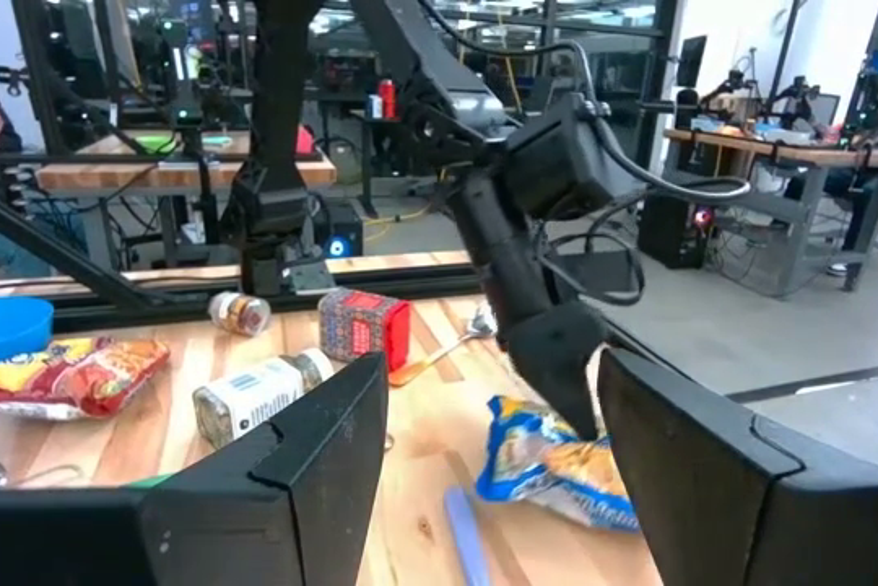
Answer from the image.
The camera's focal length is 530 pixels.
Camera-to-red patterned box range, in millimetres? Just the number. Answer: 520
